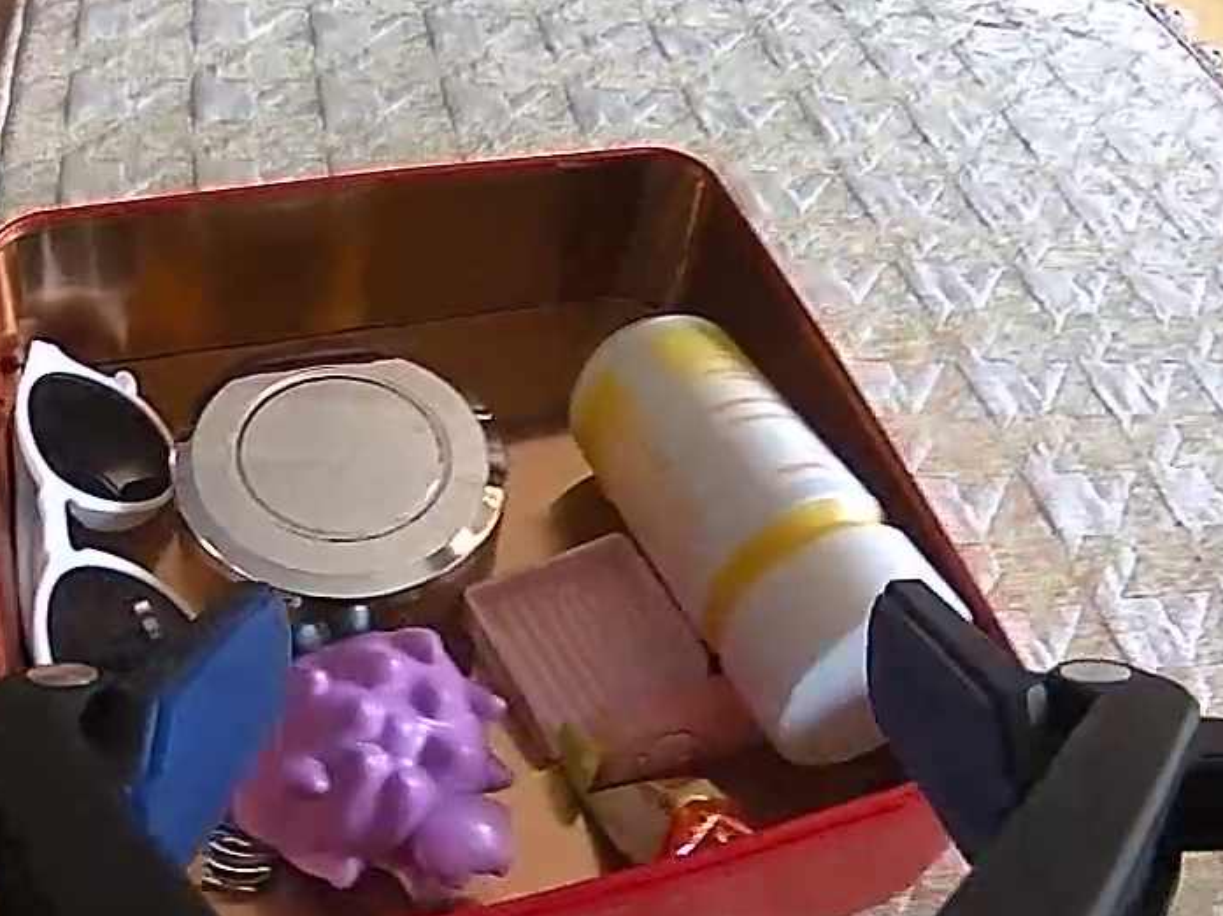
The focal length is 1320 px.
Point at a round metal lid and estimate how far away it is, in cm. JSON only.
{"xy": [343, 474], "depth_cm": 28.2}
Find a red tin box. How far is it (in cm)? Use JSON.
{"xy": [595, 911], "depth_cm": 19.0}
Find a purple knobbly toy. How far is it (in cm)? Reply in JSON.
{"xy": [385, 774], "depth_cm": 21.1}
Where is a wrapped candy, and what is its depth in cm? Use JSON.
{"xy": [685, 816], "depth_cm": 23.0}
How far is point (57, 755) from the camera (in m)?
0.08
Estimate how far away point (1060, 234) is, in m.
0.44
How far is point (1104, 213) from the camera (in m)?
0.46
